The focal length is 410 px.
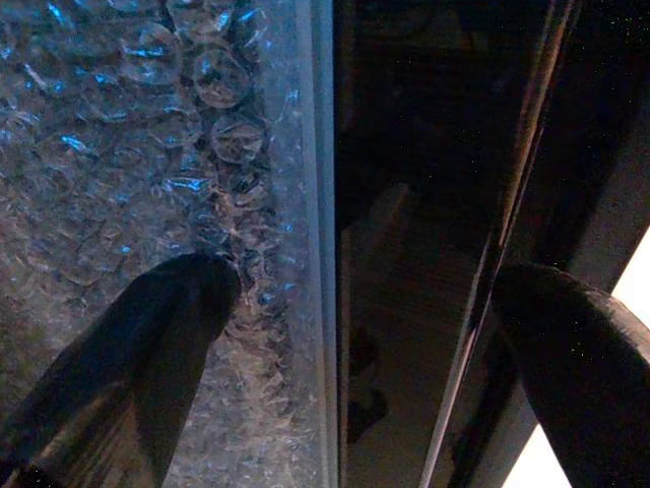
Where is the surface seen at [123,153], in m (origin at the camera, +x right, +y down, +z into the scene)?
(-0.041, -0.017, 0.083)

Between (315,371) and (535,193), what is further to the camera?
(315,371)

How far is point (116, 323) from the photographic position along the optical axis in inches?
2.50

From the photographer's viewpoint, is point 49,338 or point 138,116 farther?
point 49,338

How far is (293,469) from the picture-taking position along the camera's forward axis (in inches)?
5.80

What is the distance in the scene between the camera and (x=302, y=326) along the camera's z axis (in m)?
0.108

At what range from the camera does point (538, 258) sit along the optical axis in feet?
0.320

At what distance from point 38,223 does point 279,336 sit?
63 mm

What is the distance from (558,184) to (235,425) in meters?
0.111

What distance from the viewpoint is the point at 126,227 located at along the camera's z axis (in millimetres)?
93

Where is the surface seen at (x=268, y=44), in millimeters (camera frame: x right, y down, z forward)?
(-10, -33, 70)

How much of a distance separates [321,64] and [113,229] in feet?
0.194

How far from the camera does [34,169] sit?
87 mm

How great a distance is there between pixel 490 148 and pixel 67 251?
0.097m

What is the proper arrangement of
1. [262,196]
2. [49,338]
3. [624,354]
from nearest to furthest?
1. [624,354]
2. [262,196]
3. [49,338]

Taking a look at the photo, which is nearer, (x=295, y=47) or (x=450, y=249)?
(x=295, y=47)

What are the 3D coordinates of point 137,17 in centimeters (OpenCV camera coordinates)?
(-3.1, -3.6, 6.7)

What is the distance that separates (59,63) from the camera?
0.074 m

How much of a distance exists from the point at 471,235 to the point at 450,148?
0.022 meters

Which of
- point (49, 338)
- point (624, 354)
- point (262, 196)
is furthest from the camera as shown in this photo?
point (49, 338)

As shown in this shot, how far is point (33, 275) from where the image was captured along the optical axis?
102mm

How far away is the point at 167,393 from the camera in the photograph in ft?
0.212

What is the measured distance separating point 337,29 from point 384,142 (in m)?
0.021
